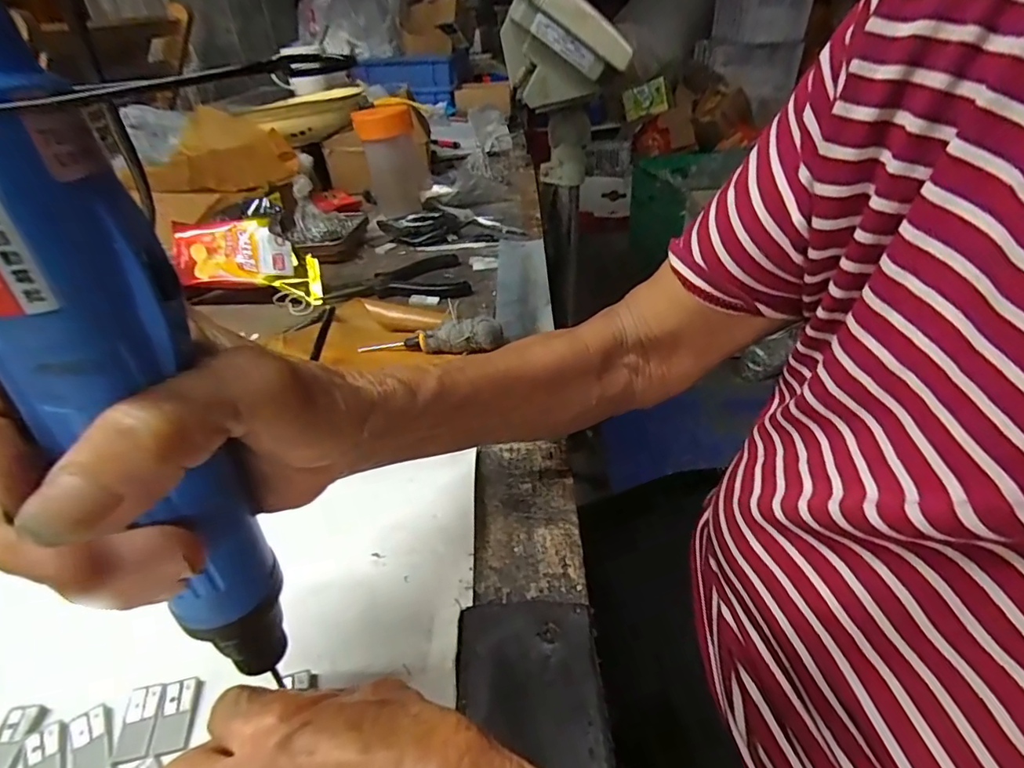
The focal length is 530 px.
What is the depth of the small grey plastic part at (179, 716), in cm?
22.2
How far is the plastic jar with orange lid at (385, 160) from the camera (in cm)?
67.6
